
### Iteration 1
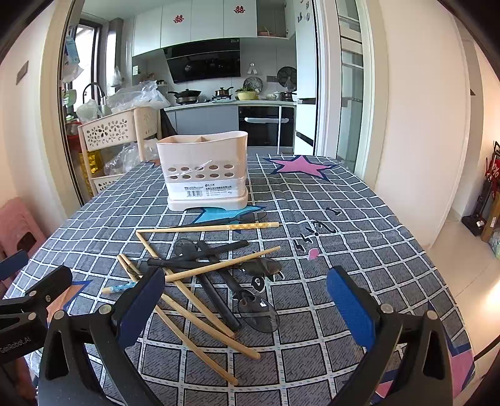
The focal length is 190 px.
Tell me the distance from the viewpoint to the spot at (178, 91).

I'd say 200.3 centimeters.

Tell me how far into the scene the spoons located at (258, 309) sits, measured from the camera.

Looks like 17.9 centimeters.

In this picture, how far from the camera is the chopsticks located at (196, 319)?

That's 16.2 centimeters.


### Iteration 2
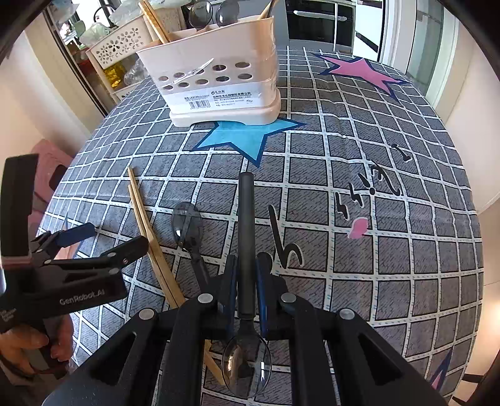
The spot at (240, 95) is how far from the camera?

It's roughly 18.6 centimeters from the lens.

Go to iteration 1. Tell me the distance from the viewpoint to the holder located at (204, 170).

Approximately 30.6 centimeters.


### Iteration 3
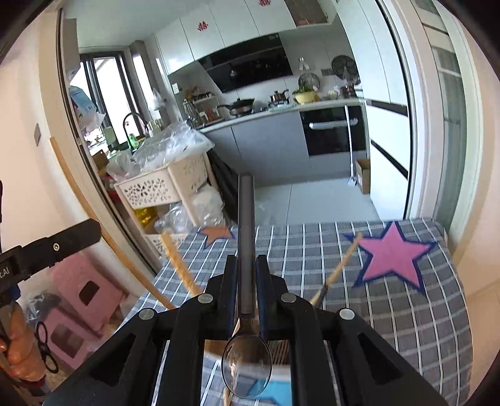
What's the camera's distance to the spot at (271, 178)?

I'd say 196.1 centimeters.

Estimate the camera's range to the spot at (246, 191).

The camera is 14.1 centimeters from the spot at (246, 191).

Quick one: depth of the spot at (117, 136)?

Around 153.6 centimeters.


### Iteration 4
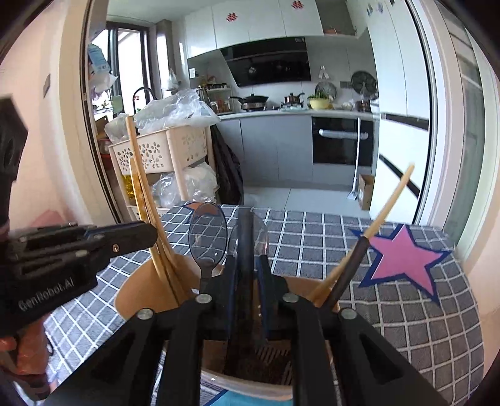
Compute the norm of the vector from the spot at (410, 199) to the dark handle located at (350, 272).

Best guess: 84.8 centimeters.

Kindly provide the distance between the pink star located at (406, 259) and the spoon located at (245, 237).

Roughly 32.6 centimeters in a straight line.

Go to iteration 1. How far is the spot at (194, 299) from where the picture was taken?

It's roughly 18.3 centimeters from the lens.

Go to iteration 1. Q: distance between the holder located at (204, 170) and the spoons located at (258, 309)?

It's about 22.6 centimeters.

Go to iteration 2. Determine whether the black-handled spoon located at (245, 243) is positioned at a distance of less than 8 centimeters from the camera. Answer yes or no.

No

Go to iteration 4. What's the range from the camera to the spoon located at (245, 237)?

Depth: 12.7 centimeters.

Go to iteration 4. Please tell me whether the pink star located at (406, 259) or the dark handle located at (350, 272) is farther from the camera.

I'd go with the pink star.

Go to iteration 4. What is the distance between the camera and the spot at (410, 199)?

Approximately 60.8 centimeters.

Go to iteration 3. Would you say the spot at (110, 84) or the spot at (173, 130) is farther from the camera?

That would be the spot at (110, 84).

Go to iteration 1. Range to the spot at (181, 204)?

I'd estimate 33.9 centimeters.

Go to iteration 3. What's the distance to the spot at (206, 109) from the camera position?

Roughly 205.6 centimeters from the viewpoint.

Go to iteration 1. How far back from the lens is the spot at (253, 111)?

About 178.9 centimeters from the camera.

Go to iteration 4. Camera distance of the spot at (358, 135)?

That's 135.0 centimeters.

